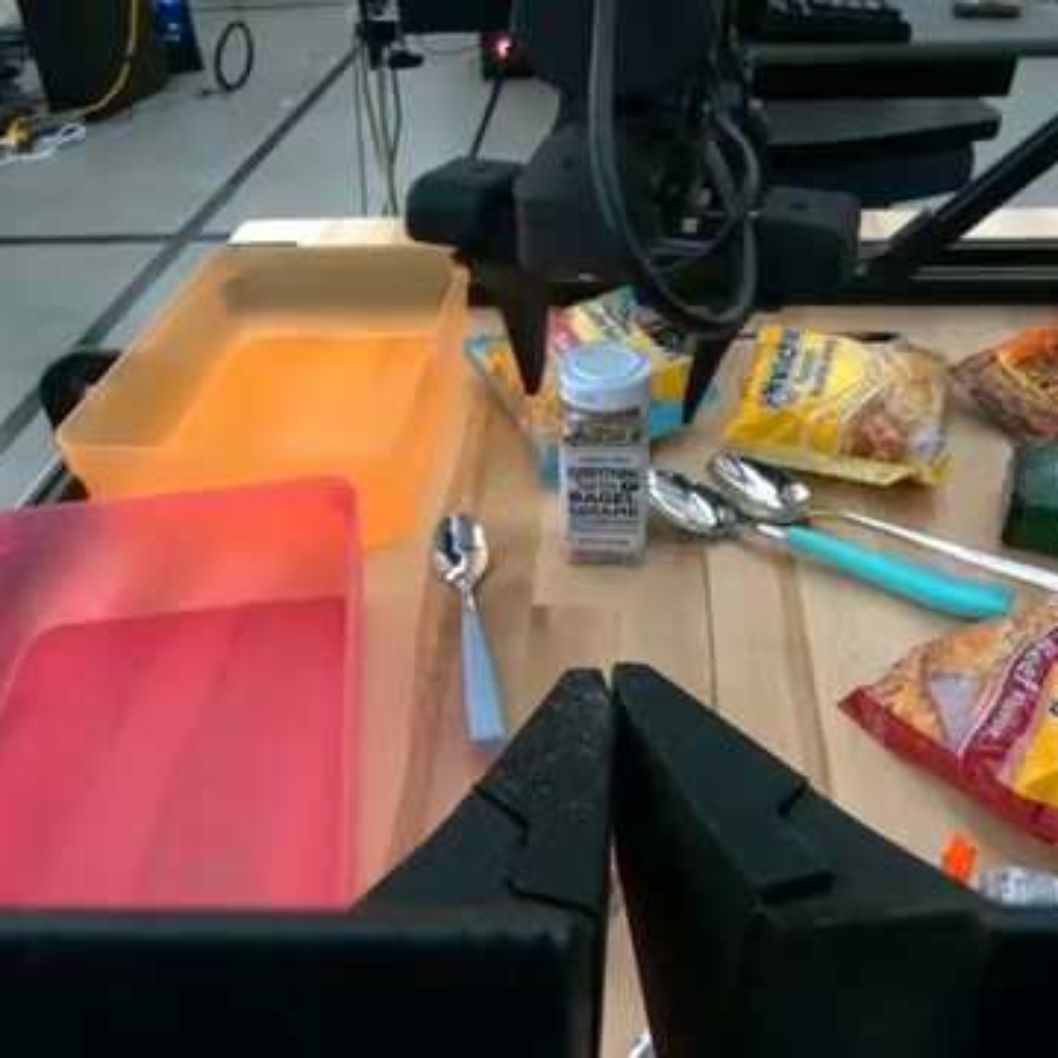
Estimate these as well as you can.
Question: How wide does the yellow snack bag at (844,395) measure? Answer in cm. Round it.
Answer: ~11 cm

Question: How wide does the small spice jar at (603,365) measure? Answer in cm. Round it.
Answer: ~4 cm

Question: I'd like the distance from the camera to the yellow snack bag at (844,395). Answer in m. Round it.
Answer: ~0.54 m

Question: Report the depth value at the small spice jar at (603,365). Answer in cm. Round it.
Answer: ~44 cm

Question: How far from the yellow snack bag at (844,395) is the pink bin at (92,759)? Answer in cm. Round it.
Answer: ~43 cm

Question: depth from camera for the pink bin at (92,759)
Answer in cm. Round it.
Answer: ~42 cm

